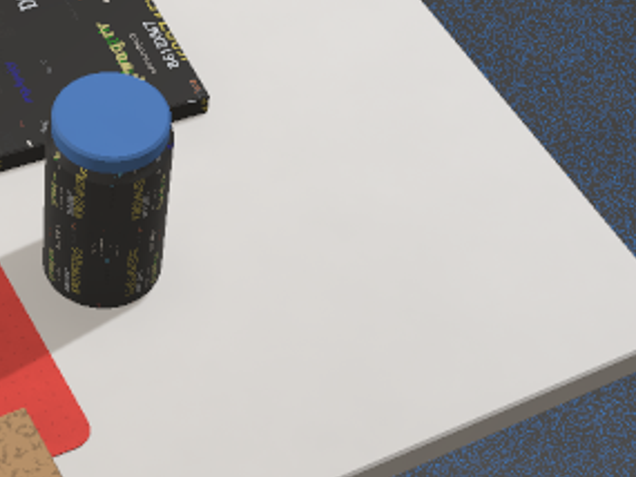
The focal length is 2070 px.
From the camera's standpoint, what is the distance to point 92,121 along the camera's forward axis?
48.66 inches

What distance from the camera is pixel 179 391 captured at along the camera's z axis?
4.281 feet

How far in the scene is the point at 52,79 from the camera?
1.431 metres

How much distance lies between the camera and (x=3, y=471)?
1142 millimetres
